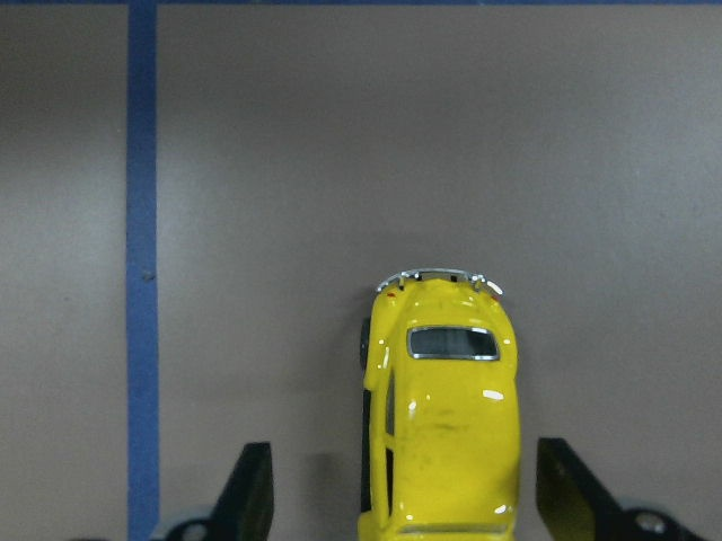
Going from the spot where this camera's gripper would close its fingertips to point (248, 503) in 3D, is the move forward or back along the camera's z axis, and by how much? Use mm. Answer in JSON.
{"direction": "back", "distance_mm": 49}

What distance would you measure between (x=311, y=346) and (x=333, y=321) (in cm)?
1.1

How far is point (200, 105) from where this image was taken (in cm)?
18.8

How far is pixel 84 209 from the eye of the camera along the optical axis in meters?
0.182

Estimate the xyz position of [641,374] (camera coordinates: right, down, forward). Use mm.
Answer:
(100, 37, 188)

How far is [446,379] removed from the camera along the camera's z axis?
5.68 inches

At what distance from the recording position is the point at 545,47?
199mm

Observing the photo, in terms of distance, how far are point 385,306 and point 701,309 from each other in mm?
121

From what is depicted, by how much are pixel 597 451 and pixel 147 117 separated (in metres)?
0.198

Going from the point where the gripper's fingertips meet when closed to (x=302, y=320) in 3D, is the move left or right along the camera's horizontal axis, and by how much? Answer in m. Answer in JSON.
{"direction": "left", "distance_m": 0.033}

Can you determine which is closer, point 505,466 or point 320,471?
point 505,466

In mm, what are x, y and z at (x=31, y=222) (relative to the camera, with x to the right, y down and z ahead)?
(-114, -17, 180)

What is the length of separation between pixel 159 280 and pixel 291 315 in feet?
0.154

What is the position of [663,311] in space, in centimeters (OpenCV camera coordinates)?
(11.0, 1.5, 19.1)

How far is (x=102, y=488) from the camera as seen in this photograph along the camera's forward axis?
17.2 centimetres

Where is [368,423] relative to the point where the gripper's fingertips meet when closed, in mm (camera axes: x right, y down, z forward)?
(-10, -9, 7)

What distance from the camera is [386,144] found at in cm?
19.1

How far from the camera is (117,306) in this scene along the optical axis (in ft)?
0.587

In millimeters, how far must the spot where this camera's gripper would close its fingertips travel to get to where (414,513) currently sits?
23

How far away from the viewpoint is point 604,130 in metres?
0.197

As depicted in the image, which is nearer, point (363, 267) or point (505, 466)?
point (505, 466)

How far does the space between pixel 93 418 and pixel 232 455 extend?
48mm

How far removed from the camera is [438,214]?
18.9 centimetres

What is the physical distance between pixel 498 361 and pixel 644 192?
3.89 inches
